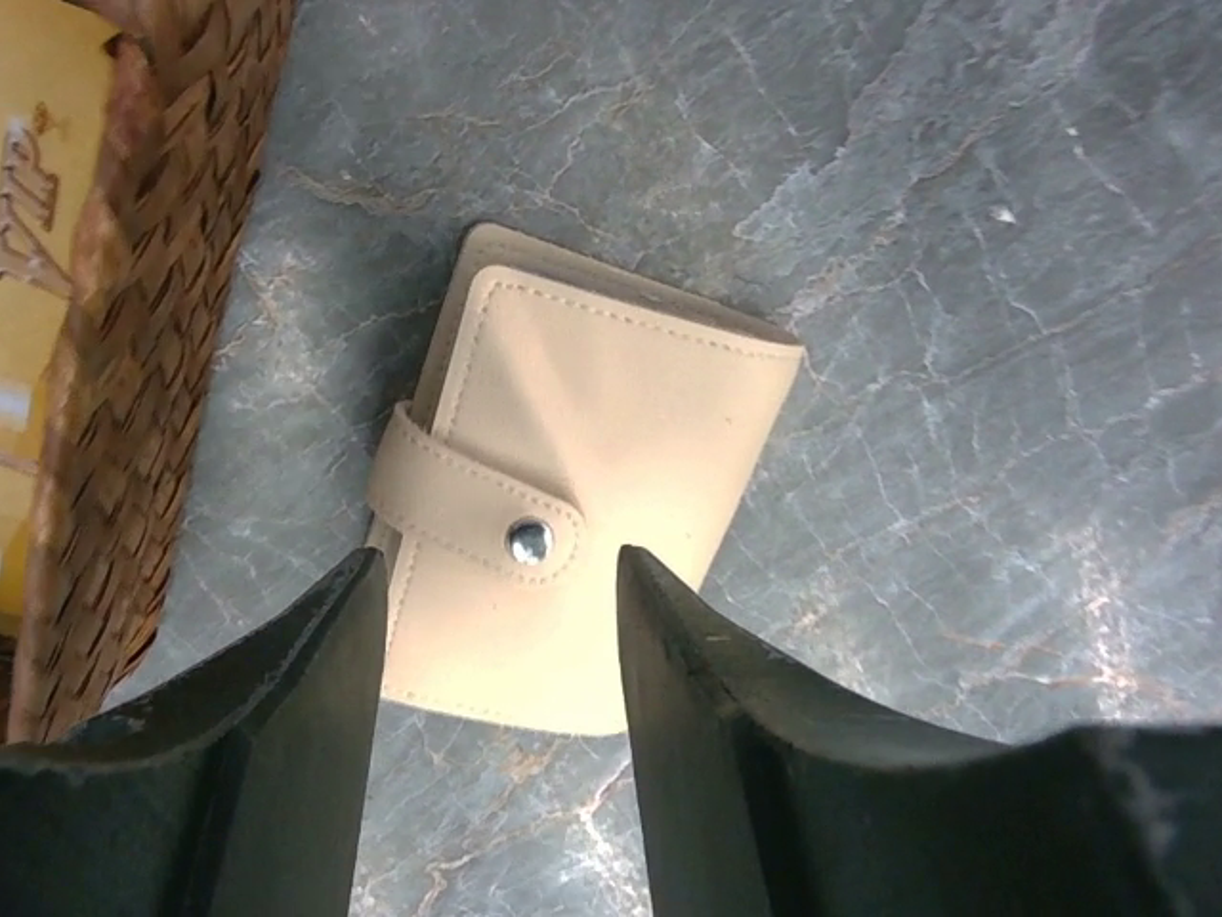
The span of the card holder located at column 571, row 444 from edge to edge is 8 centimeters.
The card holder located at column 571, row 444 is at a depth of 17 centimeters.
